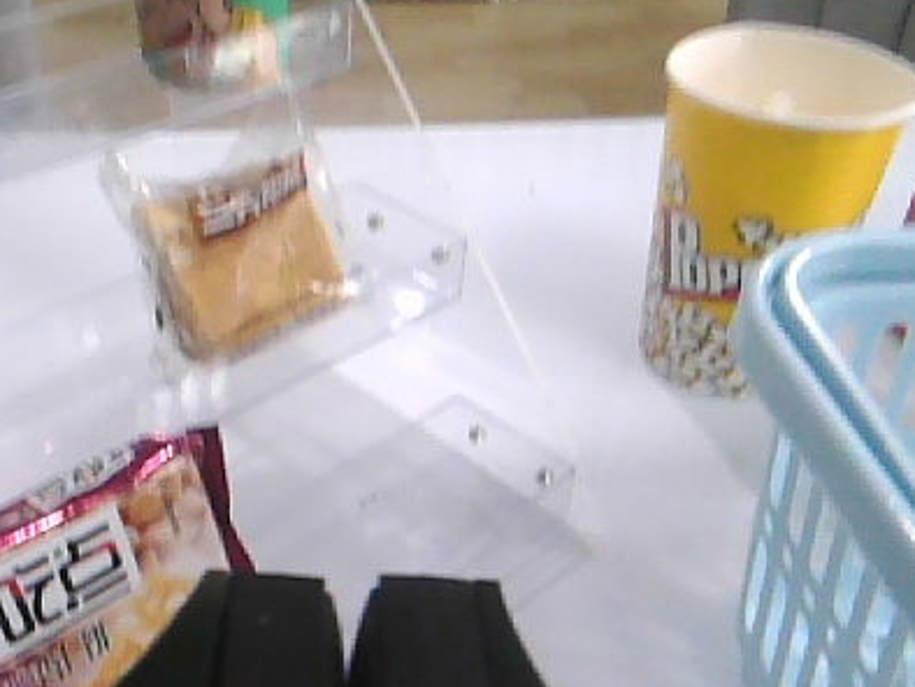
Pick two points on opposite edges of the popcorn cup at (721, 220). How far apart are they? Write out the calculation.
Real span ≈ 19.2 cm
Edges: (648, 361), (821, 30)
Span in pixels = sqrt((821 - 648)^2 + (361 - 30)^2) = 373 px
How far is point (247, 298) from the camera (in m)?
0.460
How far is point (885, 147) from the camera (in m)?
0.528
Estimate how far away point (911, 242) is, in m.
0.408
